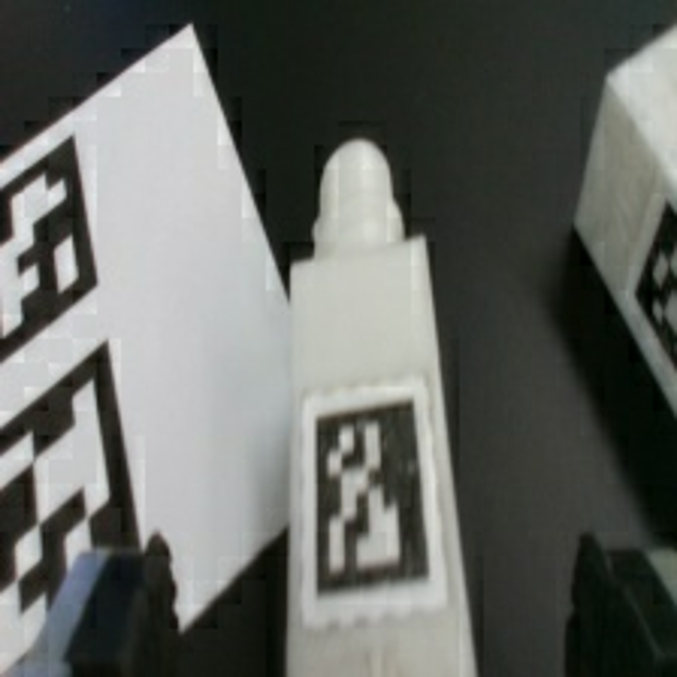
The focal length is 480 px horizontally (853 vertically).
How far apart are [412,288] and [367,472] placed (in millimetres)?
25

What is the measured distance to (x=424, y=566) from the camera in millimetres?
81

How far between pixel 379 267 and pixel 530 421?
0.154 ft

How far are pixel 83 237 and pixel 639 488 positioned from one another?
16.7 cm

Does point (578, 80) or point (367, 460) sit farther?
point (578, 80)

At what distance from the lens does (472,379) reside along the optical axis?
12.6 cm

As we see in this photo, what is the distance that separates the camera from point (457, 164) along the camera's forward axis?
151mm

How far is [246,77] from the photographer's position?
17.7 centimetres

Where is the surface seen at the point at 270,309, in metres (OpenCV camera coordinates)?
(-0.021, -0.004, 0.140)

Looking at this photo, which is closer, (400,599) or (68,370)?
(400,599)

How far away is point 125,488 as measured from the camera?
0.415 ft

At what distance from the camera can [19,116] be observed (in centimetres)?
18.4

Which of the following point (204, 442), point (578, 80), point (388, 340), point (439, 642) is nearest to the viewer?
point (439, 642)

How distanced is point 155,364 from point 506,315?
9.9 cm

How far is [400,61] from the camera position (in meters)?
0.17

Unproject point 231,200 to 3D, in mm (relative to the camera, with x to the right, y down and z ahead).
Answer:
(-37, -24, 157)

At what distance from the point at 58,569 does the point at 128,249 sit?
0.195 feet

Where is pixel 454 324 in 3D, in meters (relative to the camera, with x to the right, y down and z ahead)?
(0.031, -0.001, 0.132)

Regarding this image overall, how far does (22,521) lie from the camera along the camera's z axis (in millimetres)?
127

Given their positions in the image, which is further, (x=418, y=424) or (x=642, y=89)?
(x=642, y=89)

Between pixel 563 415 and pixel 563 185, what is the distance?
44 mm

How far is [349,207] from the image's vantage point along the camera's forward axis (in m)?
0.12

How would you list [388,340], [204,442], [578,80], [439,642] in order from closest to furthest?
1. [439,642]
2. [388,340]
3. [204,442]
4. [578,80]
